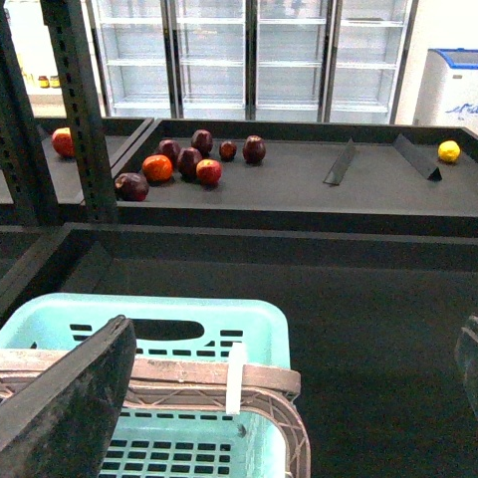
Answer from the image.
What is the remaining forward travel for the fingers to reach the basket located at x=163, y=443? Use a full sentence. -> The approach-axis offset between the TCP and the basket located at x=163, y=443 is 0.212 meters.
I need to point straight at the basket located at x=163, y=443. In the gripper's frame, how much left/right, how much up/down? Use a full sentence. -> Move the gripper 0.121 meters to the left and 0.375 meters down.
